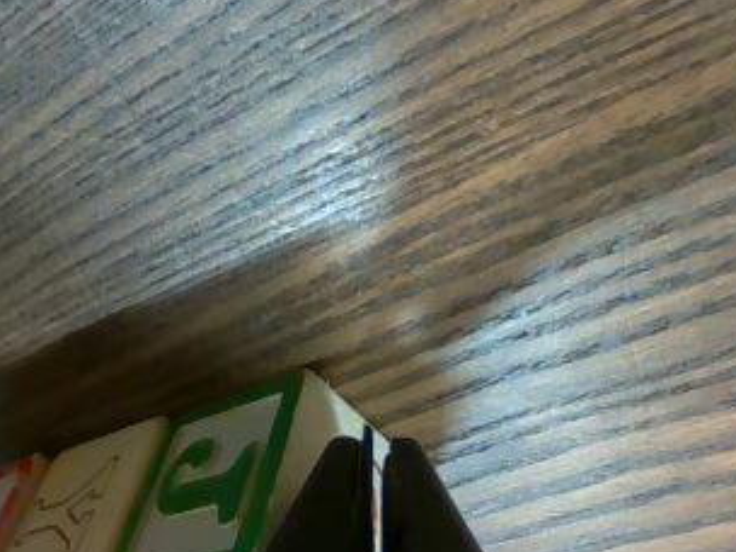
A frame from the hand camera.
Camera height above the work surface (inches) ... 2.5
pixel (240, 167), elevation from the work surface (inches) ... 0.0
